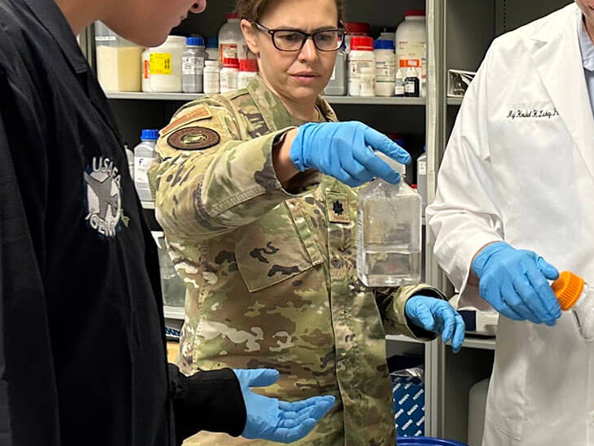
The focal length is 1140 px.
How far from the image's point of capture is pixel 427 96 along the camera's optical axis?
124 inches

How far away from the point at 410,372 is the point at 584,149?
154 centimetres

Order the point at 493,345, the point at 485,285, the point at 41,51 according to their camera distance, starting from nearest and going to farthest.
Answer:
1. the point at 41,51
2. the point at 485,285
3. the point at 493,345

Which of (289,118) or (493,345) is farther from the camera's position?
(493,345)

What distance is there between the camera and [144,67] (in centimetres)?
356

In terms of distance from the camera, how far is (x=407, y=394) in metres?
3.32

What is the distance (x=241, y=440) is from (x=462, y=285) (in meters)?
0.47

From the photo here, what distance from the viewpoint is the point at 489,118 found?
2.03 meters

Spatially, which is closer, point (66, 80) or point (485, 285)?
point (66, 80)

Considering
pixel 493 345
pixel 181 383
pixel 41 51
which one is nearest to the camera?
pixel 41 51

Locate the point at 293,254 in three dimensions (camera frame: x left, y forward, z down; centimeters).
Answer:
(1, 195, 5)

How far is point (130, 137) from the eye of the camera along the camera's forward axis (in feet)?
12.6

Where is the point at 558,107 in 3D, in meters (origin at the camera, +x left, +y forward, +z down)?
(-0.44, 1.93, -0.19)

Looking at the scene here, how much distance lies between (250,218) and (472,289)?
0.48 m

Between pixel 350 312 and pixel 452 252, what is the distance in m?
0.21

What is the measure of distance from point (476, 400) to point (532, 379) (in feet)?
4.27

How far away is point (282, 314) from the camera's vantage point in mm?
1949

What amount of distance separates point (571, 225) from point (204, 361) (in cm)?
67

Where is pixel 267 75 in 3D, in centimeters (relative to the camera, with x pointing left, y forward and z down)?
(5, 208, -27)

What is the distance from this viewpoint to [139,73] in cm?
362

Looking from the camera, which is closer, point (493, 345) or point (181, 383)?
point (181, 383)

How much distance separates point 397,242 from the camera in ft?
7.19

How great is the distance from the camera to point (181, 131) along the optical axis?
1945mm
